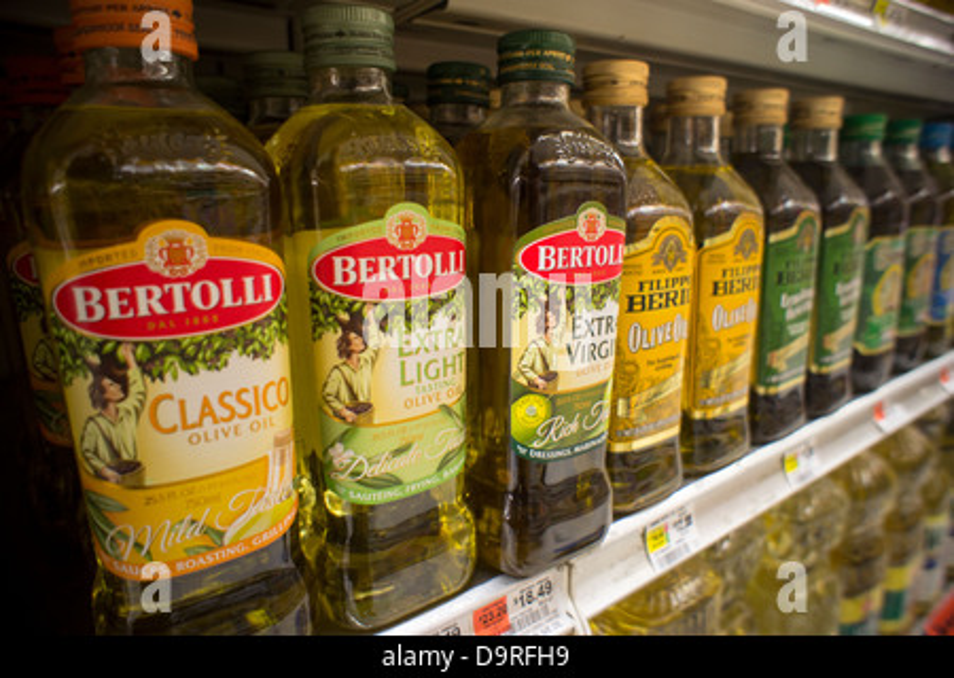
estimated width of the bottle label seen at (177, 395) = 8.4 centimeters.
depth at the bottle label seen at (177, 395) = 28.4 centimeters.
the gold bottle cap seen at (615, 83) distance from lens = 38.4 centimeters.
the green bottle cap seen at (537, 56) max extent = 3.5 centimeters.
